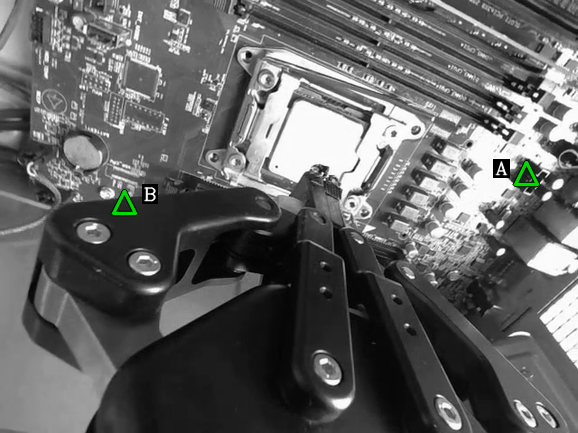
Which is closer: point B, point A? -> point B
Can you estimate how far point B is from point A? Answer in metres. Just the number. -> 0.206
